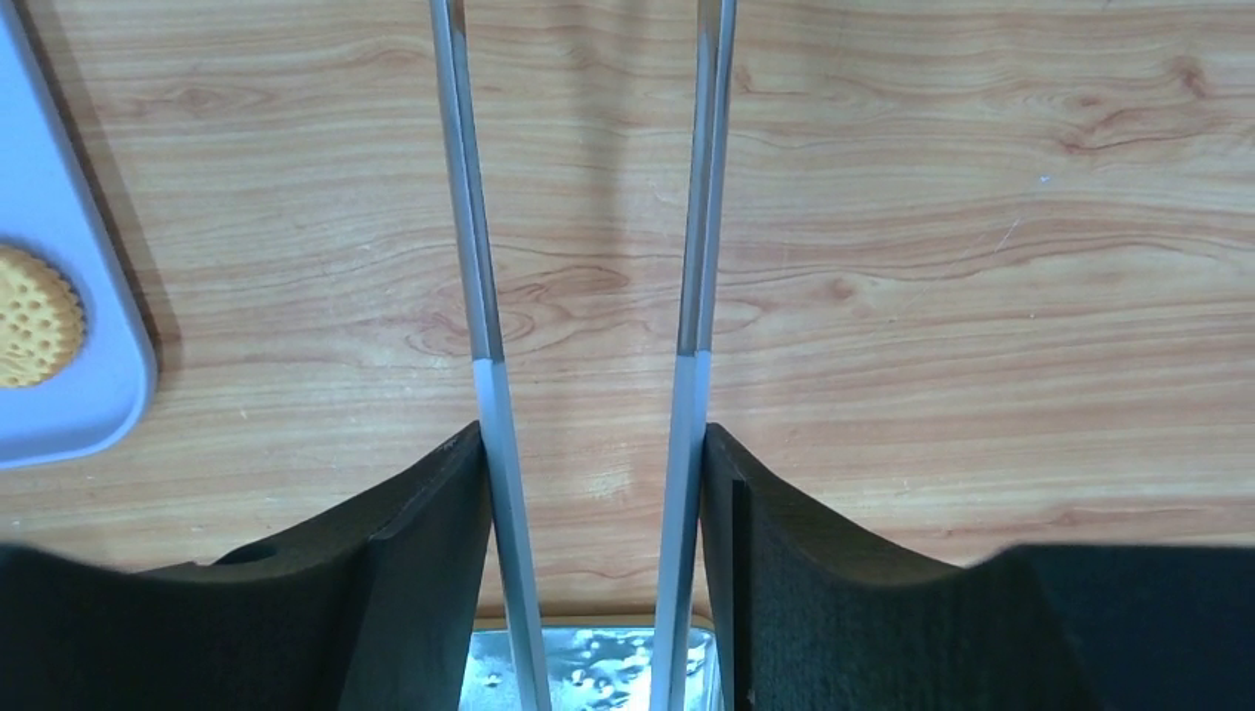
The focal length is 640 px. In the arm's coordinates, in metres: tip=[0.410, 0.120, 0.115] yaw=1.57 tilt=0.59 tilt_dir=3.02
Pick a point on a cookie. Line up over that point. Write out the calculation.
Cookie: pixel (40, 314)
Going straight down, the gripper lands at: (587, 336)
Error right in the image ≈ -0.176 m
Error up in the image ≈ 0.015 m
Image right, in the arm's axes = (cos(yaw), sin(yaw)) = (cos(1.57), sin(1.57)) = (0.001, 1.000)
Image up, in the arm's axes = (-sin(yaw), cos(yaw)) = (-1.000, 0.001)
Move = error right × image right + error up × image up = -0.176 × (0.001, 1.000) + 0.015 × (-1.000, 0.001) = (-0.015, -0.176) m
New position = tip + move = (0.410, 0.120) + (-0.015, -0.176) = (0.395, -0.056) m
Length of the move = √((-0.015)² + (-0.176)²) = 0.177 m
Lined up before moving (within 0.02 m)? 0.177 ≥ 0.02, so no
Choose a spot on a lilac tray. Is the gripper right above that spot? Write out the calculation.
Lilac tray: pixel (67, 415)
Going straight down, the gripper lands at: (587, 336)
Error right in the image ≈ -0.185 m
Error up in the image ≈ -0.024 m
Image right, in the arm's axes = (cos(yaw), sin(yaw)) = (cos(1.57), sin(1.57)) = (0.001, 1.000)
Image up, in the arm's axes = (-sin(yaw), cos(yaw)) = (-1.000, 0.001)
Move = error right × image right + error up × image up = -0.185 × (0.001, 1.000) + (-0.024) × (-1.000, 0.001) = (0.024, -0.185) m
New position = tip + move = (0.410, 0.120) + (0.024, -0.185) = (0.434, -0.065) m
Length of the move = √(0.024² + (-0.185)²) = 0.187 m
Lined up (within 0.02 m)? 0.187 ≥ 0.02, so no
